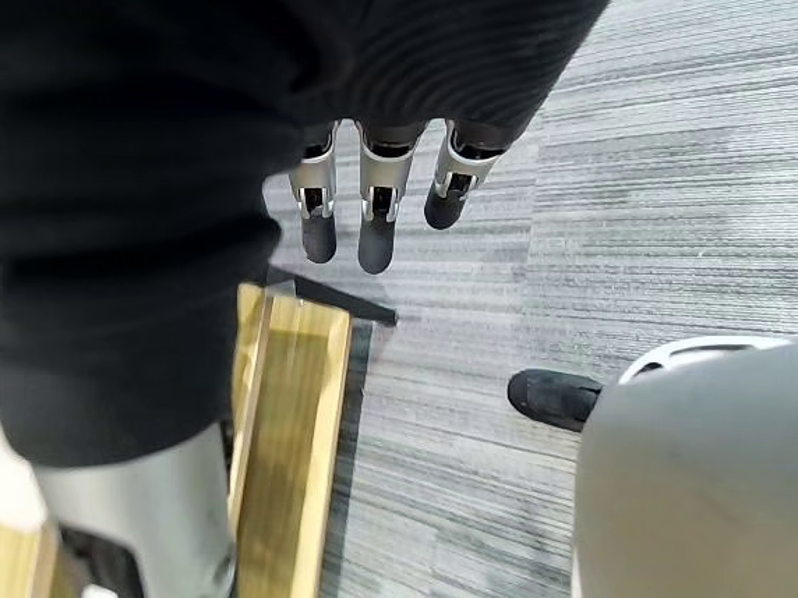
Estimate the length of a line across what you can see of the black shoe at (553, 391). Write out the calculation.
Real span ≈ 6.2 cm
Edges: (546, 422), (558, 372)
Apparent span = √((558 − 546)² + (422 − 372)²) = 51 px
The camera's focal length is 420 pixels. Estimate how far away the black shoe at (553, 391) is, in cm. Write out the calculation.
Distance = focal length × real span ÷ apparent span = 420 × 6.2 ÷ 51 = 51.1 cm
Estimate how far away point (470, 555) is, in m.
0.54
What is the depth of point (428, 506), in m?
0.58
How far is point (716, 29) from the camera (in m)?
0.50
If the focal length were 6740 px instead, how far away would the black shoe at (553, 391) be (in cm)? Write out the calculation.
Distance = focal length × real span ÷ apparent span = 6740 × 6.2 ÷ 51 = 819.4 cm
